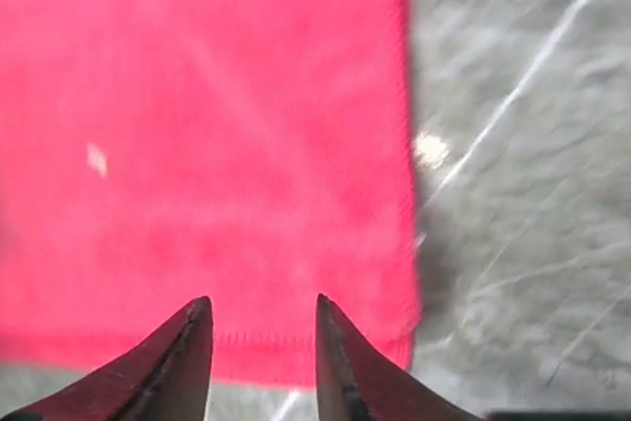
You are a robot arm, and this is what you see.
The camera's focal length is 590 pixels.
Prompt: Is the red towel @ (166, 68) still farther away than 0.29 m along the line the tool tip is pointing?
Response: no

Prompt: If the gripper were to line up with the red towel @ (166, 68), would it shift left or right?
Response: That's left.

